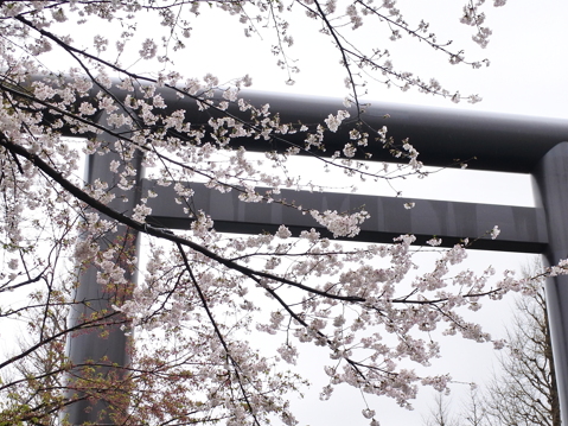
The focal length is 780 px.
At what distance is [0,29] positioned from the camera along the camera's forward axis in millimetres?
3162

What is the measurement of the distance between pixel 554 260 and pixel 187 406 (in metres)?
3.63

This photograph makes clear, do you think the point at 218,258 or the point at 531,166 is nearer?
the point at 218,258

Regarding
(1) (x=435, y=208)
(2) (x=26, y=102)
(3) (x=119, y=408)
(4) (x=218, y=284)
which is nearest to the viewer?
(2) (x=26, y=102)

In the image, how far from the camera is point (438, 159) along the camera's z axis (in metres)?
6.99

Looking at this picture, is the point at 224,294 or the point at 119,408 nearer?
the point at 224,294

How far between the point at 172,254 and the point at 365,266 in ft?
4.69

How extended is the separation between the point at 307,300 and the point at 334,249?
19.4 inches

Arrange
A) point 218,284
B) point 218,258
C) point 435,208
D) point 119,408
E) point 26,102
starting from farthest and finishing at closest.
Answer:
point 435,208 > point 119,408 > point 218,284 > point 26,102 > point 218,258

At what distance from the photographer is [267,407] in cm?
350

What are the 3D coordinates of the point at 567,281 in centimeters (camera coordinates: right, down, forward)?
(255, 62, 695)

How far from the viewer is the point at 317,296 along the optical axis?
9.36 feet

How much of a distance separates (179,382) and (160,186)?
1.63 m

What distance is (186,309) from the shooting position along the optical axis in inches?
147

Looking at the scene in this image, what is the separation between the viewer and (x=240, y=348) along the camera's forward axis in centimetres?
404

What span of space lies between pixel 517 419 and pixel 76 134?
337 inches

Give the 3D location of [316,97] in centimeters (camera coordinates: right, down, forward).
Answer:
(27, -96, 669)

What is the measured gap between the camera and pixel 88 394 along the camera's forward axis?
5.23 metres

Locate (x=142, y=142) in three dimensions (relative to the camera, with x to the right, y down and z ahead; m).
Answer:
(-0.54, -0.27, 3.07)

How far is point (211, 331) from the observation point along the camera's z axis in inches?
169

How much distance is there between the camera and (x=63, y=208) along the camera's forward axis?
392 centimetres

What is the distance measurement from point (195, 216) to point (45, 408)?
2.79 meters

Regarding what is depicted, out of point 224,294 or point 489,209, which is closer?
point 224,294
